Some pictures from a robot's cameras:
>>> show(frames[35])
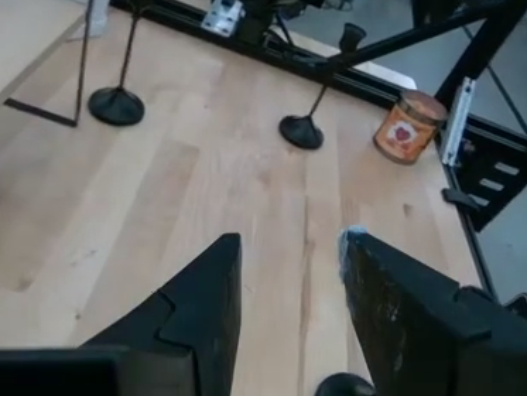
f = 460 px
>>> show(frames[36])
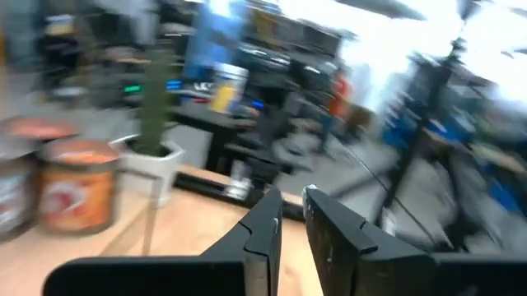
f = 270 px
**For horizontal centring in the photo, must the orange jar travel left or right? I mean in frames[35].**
left

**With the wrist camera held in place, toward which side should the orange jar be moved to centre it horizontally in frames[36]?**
right

